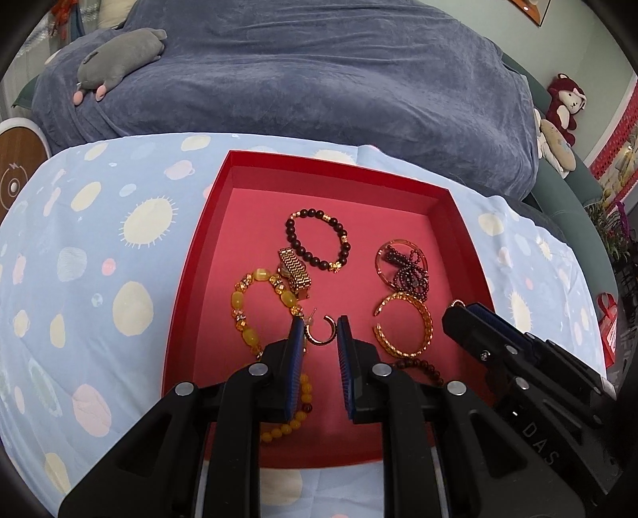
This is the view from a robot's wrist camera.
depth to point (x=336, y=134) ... 26.7 in
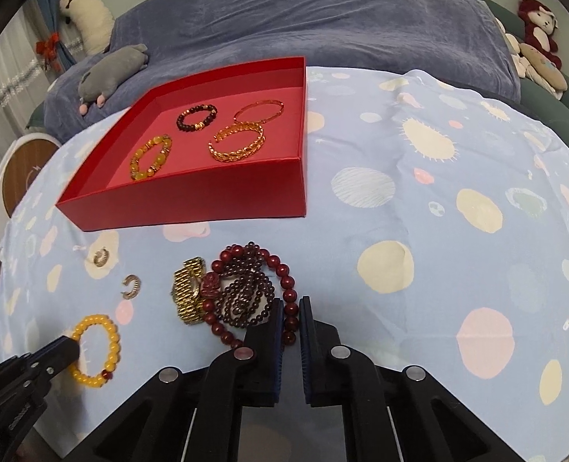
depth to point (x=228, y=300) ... 5.2 in
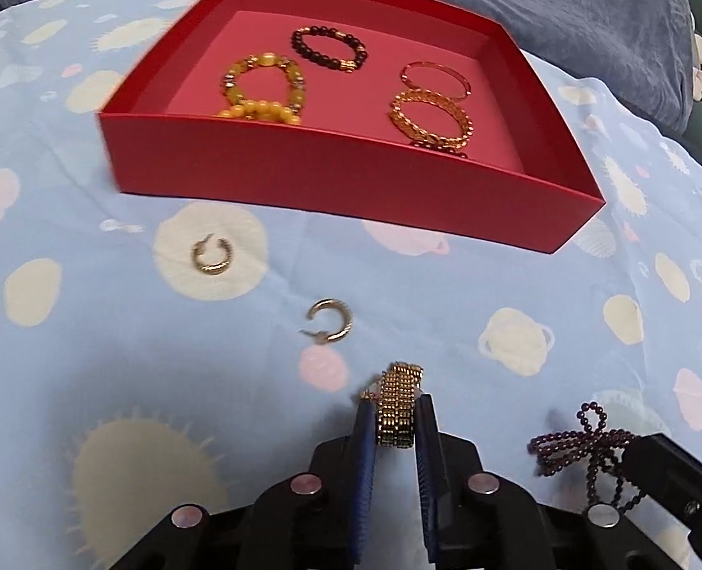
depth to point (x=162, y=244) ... 6.3 in
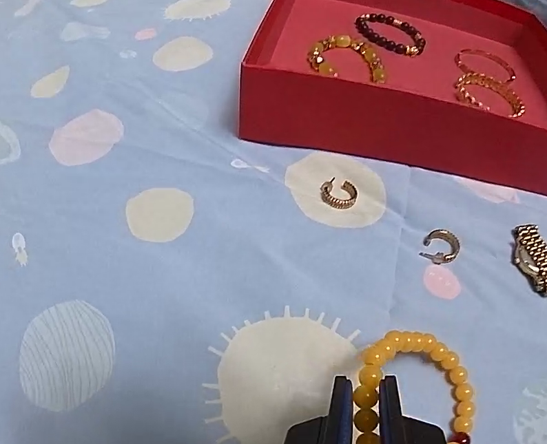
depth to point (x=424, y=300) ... 7.0 in
